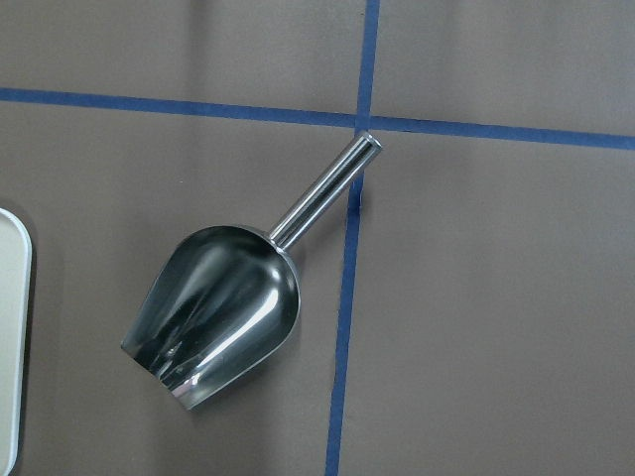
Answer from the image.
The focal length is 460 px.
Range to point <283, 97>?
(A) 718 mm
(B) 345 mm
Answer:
B
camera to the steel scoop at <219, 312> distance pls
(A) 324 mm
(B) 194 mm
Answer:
A
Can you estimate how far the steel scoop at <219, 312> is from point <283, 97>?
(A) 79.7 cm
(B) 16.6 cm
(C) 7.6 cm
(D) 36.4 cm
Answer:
B
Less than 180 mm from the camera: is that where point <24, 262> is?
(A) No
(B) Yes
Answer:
A
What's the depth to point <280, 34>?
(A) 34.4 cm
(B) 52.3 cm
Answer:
A
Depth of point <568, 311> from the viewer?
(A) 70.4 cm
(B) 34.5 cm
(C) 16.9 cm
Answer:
B
